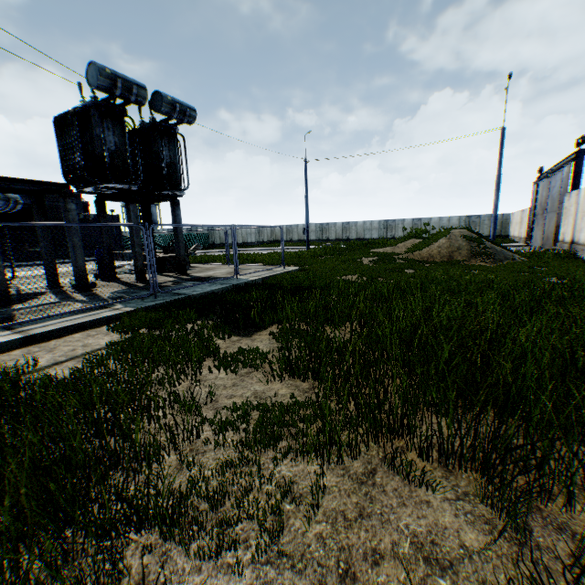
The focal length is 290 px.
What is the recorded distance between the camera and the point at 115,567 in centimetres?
166

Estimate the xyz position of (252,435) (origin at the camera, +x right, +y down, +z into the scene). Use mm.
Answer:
(-373, 1343, 2746)

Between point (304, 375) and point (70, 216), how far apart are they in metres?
10.4

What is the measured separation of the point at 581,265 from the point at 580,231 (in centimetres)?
390

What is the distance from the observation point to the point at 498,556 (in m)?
1.75

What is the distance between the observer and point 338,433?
2.45m

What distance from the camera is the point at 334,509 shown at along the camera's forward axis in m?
2.09

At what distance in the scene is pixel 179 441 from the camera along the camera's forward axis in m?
2.73

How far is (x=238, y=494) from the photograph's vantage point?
87.9 inches

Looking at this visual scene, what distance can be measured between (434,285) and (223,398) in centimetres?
741

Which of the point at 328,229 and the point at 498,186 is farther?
the point at 328,229

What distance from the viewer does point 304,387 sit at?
3764mm

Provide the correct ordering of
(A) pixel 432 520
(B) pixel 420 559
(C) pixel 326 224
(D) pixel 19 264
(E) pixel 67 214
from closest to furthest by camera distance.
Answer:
(B) pixel 420 559, (A) pixel 432 520, (E) pixel 67 214, (D) pixel 19 264, (C) pixel 326 224

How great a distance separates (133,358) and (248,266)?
41.8ft

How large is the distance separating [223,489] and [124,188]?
12653 mm

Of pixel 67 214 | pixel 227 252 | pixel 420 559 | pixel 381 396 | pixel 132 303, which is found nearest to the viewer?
pixel 420 559

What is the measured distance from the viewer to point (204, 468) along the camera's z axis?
250cm

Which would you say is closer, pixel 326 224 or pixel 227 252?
pixel 227 252

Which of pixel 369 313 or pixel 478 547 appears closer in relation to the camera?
pixel 478 547

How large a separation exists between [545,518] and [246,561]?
6.54ft

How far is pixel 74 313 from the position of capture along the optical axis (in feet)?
23.8

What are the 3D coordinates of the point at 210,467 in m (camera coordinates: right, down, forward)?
(-0.70, 1.50, 2.51)

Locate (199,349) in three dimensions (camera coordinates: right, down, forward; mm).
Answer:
(-1555, 957, 4902)
